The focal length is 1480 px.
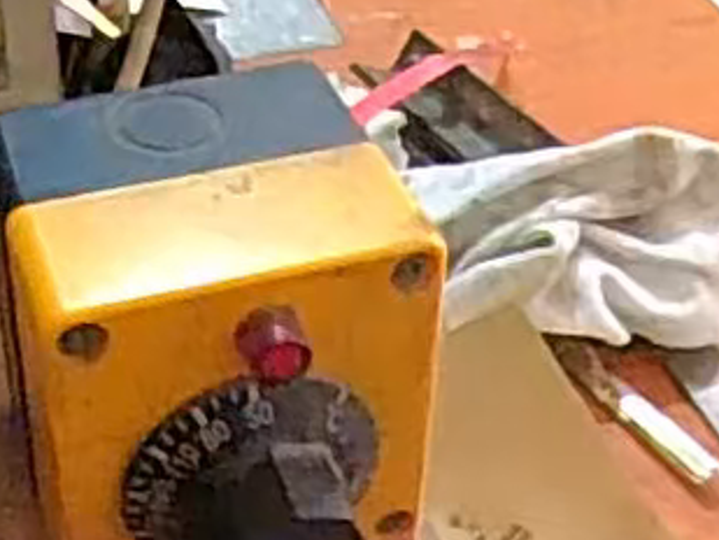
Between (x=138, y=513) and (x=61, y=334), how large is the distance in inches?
1.62

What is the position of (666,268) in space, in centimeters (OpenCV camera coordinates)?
(12.5, -0.1, 62.3)

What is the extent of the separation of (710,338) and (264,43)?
32.4 cm

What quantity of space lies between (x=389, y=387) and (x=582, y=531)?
27.4cm

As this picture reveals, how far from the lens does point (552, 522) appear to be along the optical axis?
52.8 centimetres

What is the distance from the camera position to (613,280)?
615mm

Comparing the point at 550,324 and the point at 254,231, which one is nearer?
the point at 254,231

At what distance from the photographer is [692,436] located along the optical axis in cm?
60.0

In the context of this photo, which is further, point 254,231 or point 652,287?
point 652,287

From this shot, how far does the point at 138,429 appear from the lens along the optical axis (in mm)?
253

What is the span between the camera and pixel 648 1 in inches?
34.77

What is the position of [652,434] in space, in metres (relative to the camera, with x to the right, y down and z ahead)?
(0.115, 0.064, 0.601)

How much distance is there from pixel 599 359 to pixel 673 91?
0.236 m

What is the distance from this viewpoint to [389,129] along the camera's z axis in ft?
2.160

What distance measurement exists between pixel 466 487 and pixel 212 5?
0.411 m

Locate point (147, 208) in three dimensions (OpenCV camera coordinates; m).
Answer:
(-0.036, -0.010, 0.249)

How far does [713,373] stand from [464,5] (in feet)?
1.062

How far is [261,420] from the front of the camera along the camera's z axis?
9.94 inches

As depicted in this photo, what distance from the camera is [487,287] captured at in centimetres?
60.2

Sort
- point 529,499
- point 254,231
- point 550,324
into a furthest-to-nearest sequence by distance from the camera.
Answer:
point 550,324 > point 529,499 > point 254,231

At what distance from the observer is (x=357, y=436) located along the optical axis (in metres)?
0.267

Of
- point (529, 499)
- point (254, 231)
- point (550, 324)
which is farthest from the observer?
point (550, 324)
